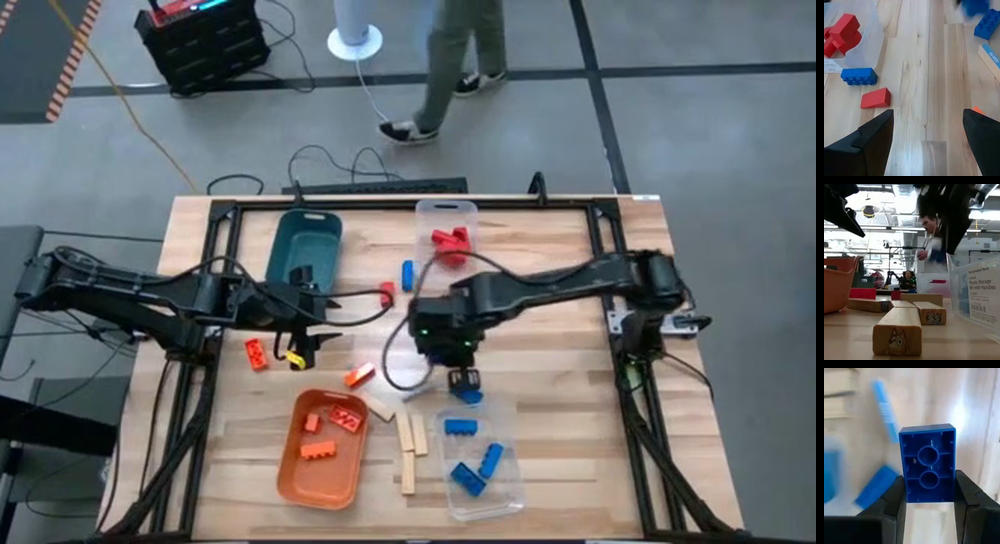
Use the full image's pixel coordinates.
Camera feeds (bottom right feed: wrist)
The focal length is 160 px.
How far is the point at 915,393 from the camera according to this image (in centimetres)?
19.2

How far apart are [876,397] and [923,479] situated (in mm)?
143

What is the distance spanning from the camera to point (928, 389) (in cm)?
19.0

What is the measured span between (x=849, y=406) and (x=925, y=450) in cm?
14.6

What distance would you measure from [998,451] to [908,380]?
137 millimetres

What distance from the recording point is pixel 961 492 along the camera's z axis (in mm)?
80

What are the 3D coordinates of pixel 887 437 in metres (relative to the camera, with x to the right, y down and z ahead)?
(-0.032, -0.024, 0.202)

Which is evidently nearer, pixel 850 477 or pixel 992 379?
pixel 992 379

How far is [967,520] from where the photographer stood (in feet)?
0.229

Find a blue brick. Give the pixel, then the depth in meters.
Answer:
(927,463), 0.087 meters

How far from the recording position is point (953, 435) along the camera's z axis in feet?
0.270

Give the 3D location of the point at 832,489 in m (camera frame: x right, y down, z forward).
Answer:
(-0.107, 0.044, 0.206)

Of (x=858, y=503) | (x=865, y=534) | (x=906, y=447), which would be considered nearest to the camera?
(x=865, y=534)

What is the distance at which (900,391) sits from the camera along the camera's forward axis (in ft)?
0.631

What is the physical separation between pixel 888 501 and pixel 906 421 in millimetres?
143

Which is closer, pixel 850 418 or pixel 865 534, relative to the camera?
pixel 865 534

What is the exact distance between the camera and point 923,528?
8.66 inches

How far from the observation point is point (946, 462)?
90 mm
